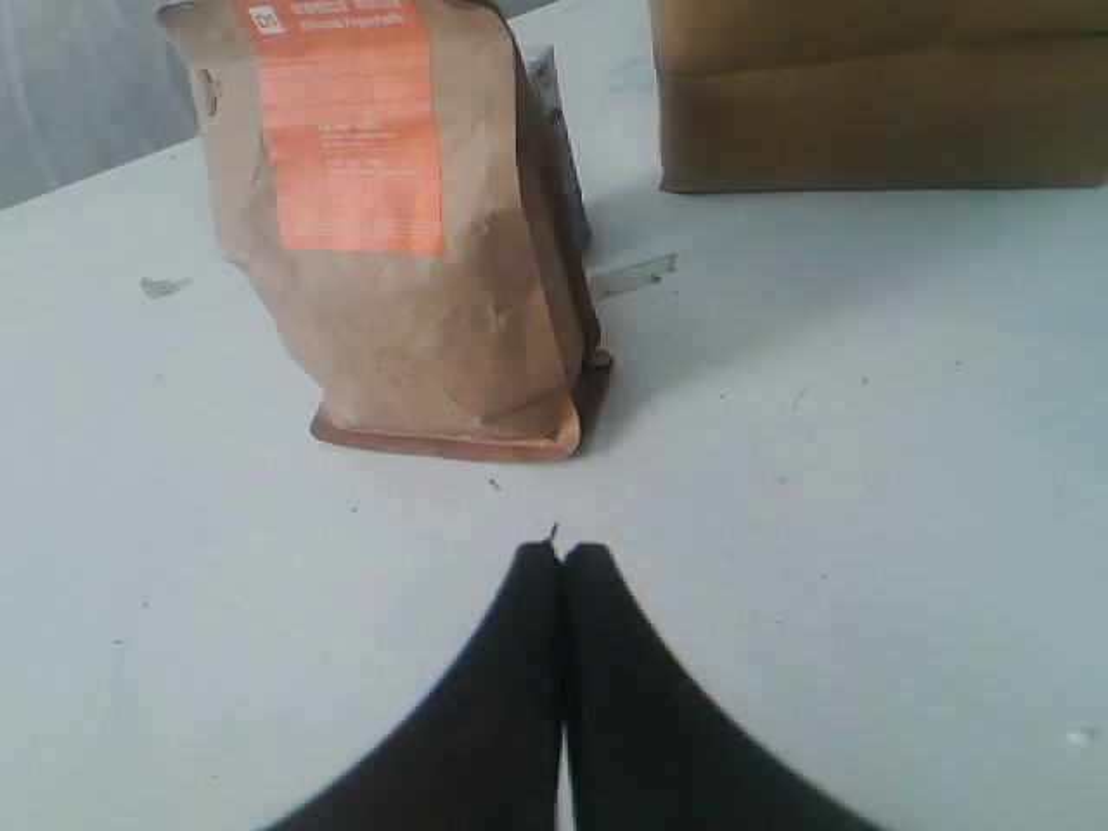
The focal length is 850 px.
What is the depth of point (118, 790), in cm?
25.8
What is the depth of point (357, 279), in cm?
29.2
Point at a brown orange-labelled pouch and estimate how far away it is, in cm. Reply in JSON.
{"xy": [390, 206], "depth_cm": 27.6}
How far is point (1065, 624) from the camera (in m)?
0.244
